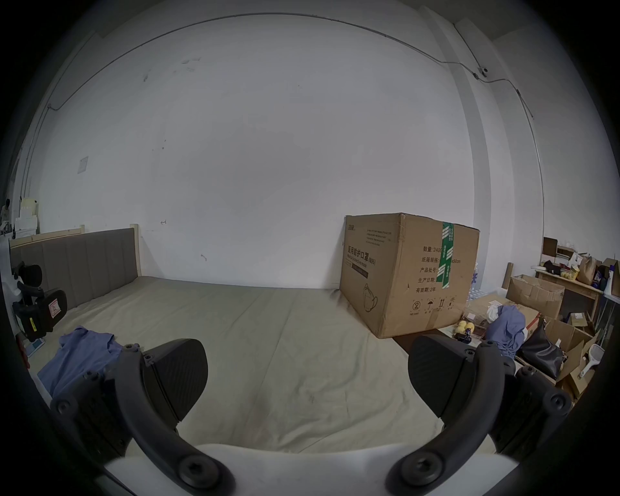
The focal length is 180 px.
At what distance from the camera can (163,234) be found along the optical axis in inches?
39.83

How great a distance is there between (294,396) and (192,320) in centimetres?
53.4

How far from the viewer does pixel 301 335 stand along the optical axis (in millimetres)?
659

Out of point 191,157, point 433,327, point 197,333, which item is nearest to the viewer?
point 197,333

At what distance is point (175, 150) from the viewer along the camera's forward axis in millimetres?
937

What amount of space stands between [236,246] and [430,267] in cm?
106.6

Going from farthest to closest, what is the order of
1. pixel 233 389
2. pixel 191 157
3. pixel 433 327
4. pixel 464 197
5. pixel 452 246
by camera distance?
pixel 464 197 → pixel 191 157 → pixel 433 327 → pixel 452 246 → pixel 233 389

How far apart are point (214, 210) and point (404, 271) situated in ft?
3.621

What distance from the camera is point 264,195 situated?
3.585 feet

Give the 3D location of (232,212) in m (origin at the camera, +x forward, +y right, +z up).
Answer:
(1.077, -0.485, 0.228)

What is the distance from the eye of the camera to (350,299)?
1021 mm

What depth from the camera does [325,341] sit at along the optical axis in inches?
24.78

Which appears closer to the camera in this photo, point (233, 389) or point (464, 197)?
point (233, 389)

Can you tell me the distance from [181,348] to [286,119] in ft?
4.379

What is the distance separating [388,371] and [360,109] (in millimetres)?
1551

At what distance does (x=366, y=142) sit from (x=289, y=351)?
1.320 m

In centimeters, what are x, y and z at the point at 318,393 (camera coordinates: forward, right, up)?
(38.5, 2.1, -37.9)

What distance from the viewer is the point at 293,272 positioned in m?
1.186

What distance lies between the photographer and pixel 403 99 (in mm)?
1097

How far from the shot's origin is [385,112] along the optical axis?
1101 millimetres

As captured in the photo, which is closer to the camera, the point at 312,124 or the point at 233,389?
the point at 233,389

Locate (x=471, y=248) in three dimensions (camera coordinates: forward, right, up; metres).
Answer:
(0.661, 0.779, 0.001)

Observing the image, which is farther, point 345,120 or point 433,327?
point 345,120
